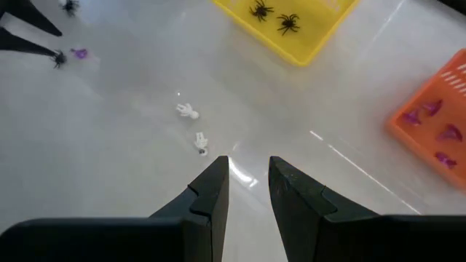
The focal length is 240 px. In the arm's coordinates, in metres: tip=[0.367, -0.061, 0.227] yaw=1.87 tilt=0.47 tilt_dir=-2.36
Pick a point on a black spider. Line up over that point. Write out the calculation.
Black spider: at (288, 22)
Going straight down, the gripper lands at: (276, 152)
Gap right in the image ≈ 0.018 m
Gap up in the image ≈ 0.182 m
Image right, in the arm's axes = (cos(yaw), sin(yaw)) = (cos(1.87), sin(1.87)) = (-0.295, 0.956)
Image up, in the arm's axes = (-sin(yaw), cos(yaw)) = (-0.956, -0.295)
Move = gap right · image right + gap up · image up = 0.018 · (-0.295, 0.956) + 0.182 · (-0.956, -0.295) = (-0.179, -0.036) m
Goal = tip + move = (0.367, -0.061) + (-0.179, -0.036) = (0.188, -0.097) m
Distance to move = √((-0.179)² + (-0.036)²) = 0.183 m
Lined up already (within 0.02 m)? 0.183 ≥ 0.02, so no
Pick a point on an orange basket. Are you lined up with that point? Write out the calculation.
Orange basket: at (427, 123)
Going straight down, the gripper lands at: (276, 152)
Gap right in the image ≈ 0.190 m
Gap up in the image ≈ 0.040 m
Image right, in the arm's axes = (cos(yaw), sin(yaw)) = (cos(1.87), sin(1.87)) = (-0.295, 0.956)
Image up, in the arm's axes = (-sin(yaw), cos(yaw)) = (-0.956, -0.295)
Move = gap right · image right + gap up · image up = 0.190 · (-0.295, 0.956) + 0.040 · (-0.956, -0.295) = (-0.094, 0.170) m
Goal = tip + move = (0.367, -0.061) + (-0.094, 0.170) = (0.273, 0.109) m
Distance to move = √((-0.094)² + 0.170²) = 0.194 m
Lined up (within 0.02 m)? 0.194 ≥ 0.02, so no
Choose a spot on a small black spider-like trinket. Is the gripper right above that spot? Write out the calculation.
Small black spider-like trinket: at (60, 58)
Going straight down, the gripper lands at: (276, 152)
Gap right in the image ≈ -0.358 m
Gap up in the image ≈ 0.155 m
Image right, in the arm's axes = (cos(yaw), sin(yaw)) = (cos(1.87), sin(1.87)) = (-0.295, 0.956)
Image up, in the arm's axes = (-sin(yaw), cos(yaw)) = (-0.956, -0.295)
Move = gap right · image right + gap up · image up = -0.358 · (-0.295, 0.956) + 0.155 · (-0.956, -0.295) = (-0.043, -0.388) m
Goal = tip + move = (0.367, -0.061) + (-0.043, -0.388) = (0.324, -0.449) m
Distance to move = √((-0.043)² + (-0.388)²) = 0.390 m
Lined up (within 0.02 m)? 0.390 ≥ 0.02, so no
